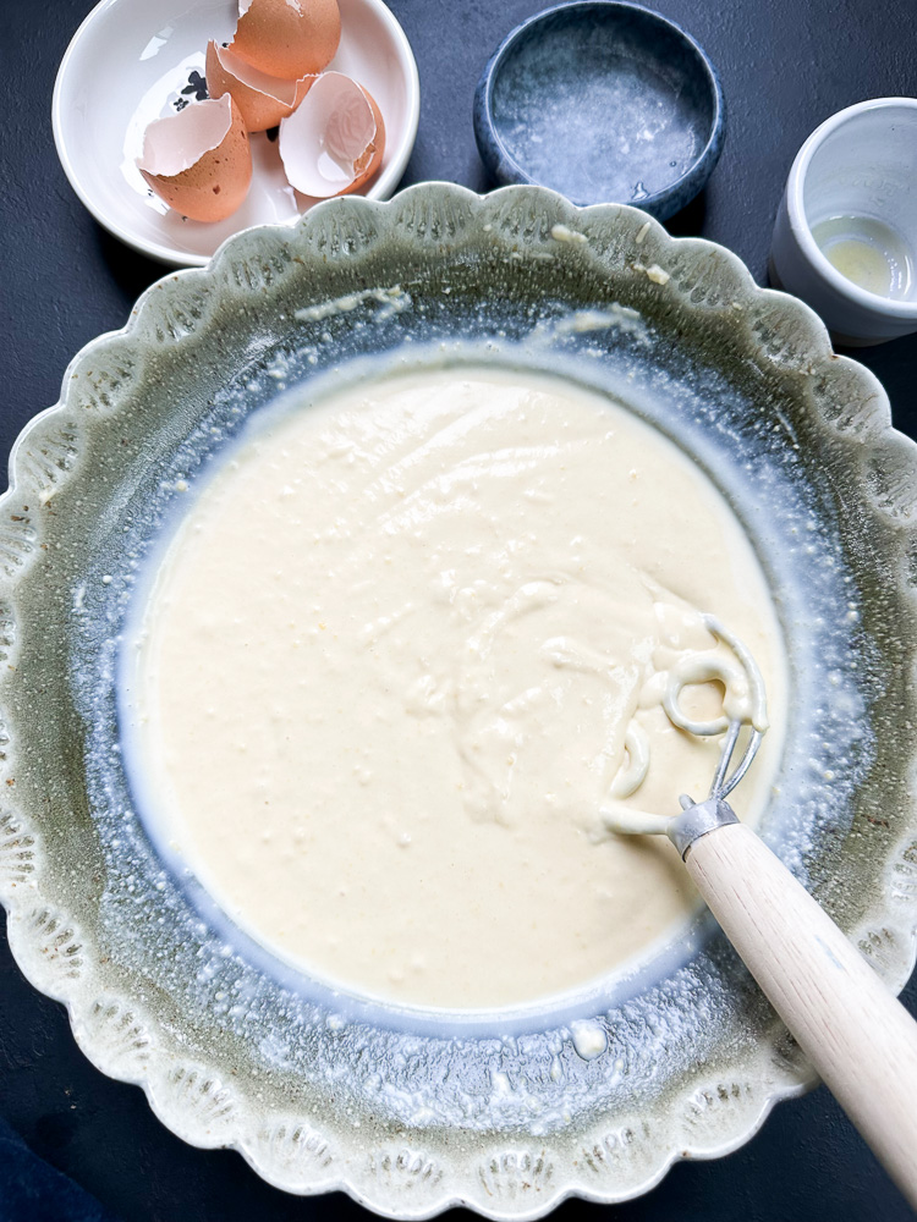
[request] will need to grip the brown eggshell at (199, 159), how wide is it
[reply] around 4.3 centimetres
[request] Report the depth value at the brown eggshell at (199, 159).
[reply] around 47.4 centimetres
